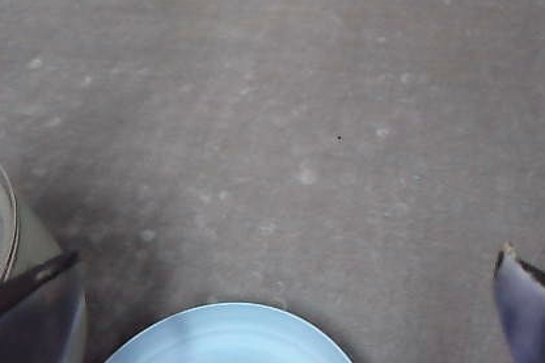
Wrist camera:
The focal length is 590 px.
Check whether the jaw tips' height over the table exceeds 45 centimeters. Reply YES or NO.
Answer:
NO
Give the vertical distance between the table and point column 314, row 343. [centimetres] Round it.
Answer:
It's 2 centimeters up.
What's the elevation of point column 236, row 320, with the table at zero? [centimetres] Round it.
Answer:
Its height is 2 centimeters.
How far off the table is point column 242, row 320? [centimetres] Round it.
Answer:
Its height is 2 centimeters.
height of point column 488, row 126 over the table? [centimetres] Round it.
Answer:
Its height is 0 centimeters.
